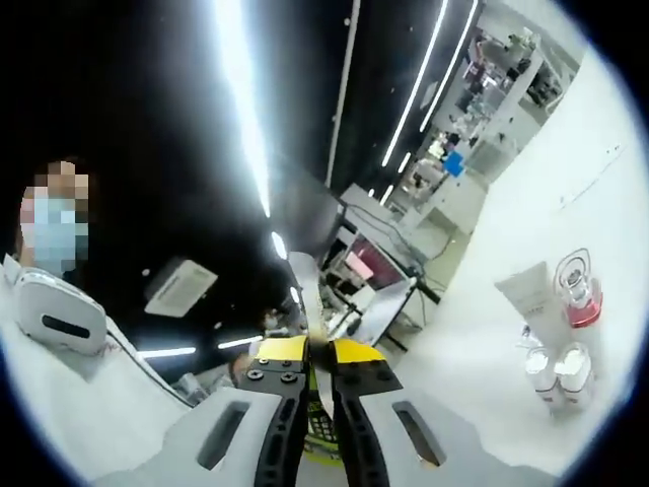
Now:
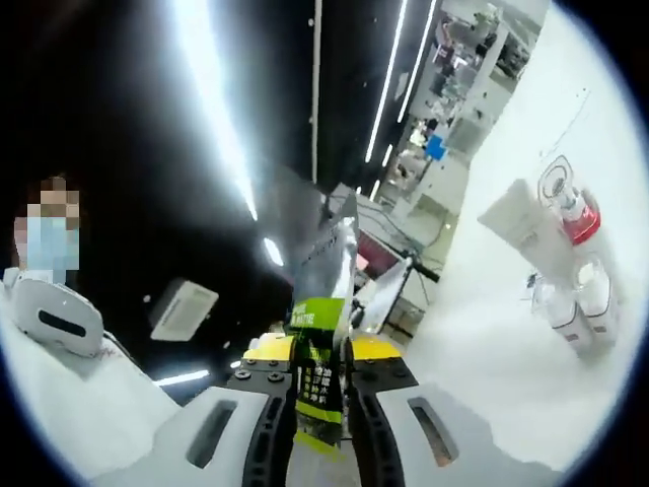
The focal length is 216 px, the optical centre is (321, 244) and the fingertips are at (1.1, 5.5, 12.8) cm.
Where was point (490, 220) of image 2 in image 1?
[505, 288]
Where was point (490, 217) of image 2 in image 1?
[505, 286]
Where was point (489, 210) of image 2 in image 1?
[506, 280]
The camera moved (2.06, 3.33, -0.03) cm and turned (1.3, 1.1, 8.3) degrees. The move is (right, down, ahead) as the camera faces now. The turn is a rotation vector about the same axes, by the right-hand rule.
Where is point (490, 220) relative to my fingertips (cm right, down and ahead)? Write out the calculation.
Same point in image 1: (505, 288)
Lens distortion: too large to triangulate
Estimated depth ≈ 13.7 cm
Right of the camera ≈ 14.0 cm
Down from the camera ≈ -2.0 cm
From the fingertips = (right, down, depth) − fingertips = (14.0, -2.0, 13.7) − (1.1, 5.5, 12.8) = (12.9, -7.5, 0.9) cm
Between the fingers? no
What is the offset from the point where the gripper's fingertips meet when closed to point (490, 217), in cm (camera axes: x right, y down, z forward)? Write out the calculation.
Same point in image 1: (505, 286)
Lens distortion: too large to triangulate
Estimated depth ≈ 13.6 cm
Right of the camera ≈ 13.9 cm
Down from the camera ≈ -2.2 cm
From the fingertips = (right, down, depth) − fingertips = (13.9, -2.2, 13.6) − (1.1, 5.5, 12.8) = (12.8, -7.7, 0.8) cm
Between the fingers? no
